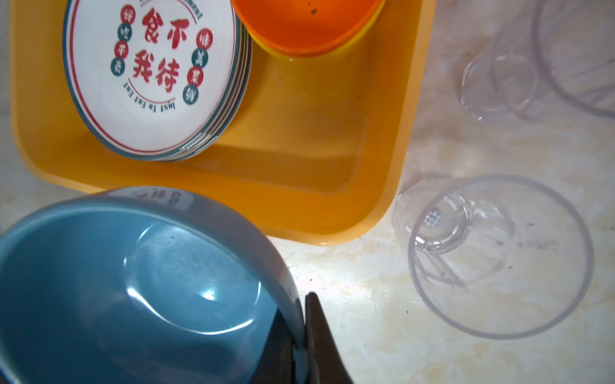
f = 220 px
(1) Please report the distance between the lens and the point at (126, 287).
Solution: Approximately 4.4 inches
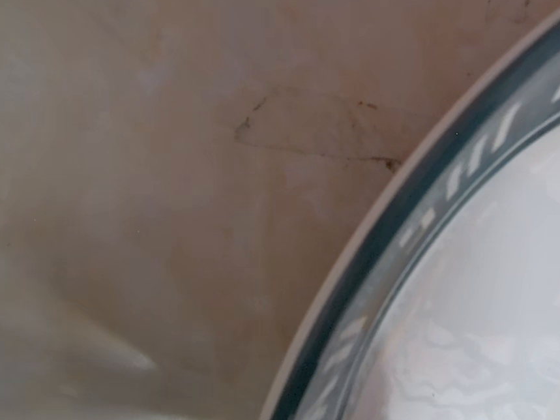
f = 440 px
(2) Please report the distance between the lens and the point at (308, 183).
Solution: Approximately 3.8 inches
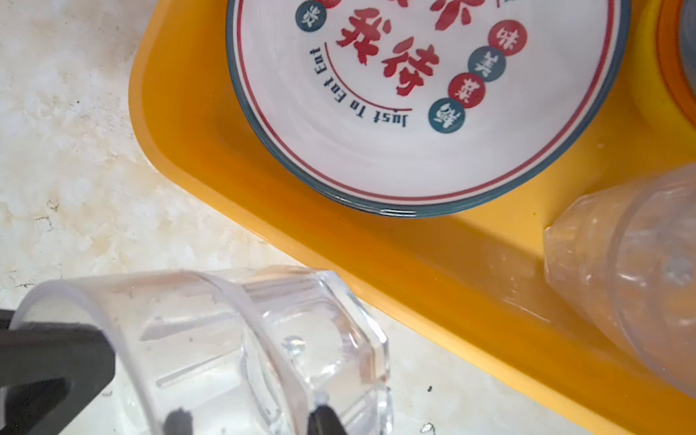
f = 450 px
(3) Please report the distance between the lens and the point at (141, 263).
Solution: Approximately 11.6 inches
